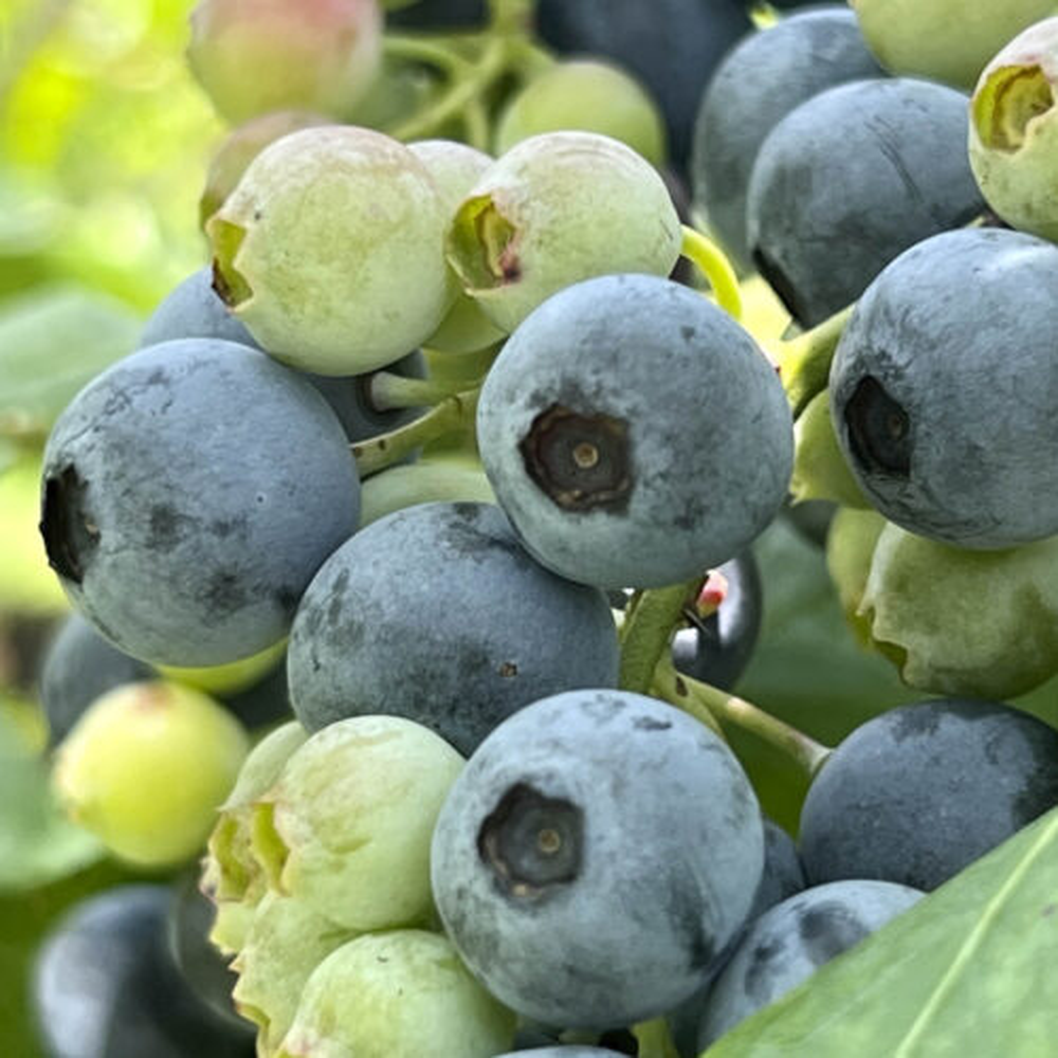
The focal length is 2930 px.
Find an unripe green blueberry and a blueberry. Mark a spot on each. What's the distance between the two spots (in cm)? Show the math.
Unripe green blueberry: at (333, 250), depth ≈ 14.7 cm
Blueberry: at (597, 860), depth ≈ 12.8 cm
Difference in the image plane ≈ 3.1 cm
Depth difference = 14.7 - 12.8 = 1.9 cm
Straight-line distance = sqrt(difference in the image plane^2 + depth difference^2) = sqrt(3.1^2 + 1.9^2) = 3.6 cm
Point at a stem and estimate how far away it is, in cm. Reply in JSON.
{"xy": [745, 718], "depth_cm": 15.7}
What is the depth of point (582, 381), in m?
0.13
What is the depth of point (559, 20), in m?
0.21
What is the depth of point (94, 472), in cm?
14.6
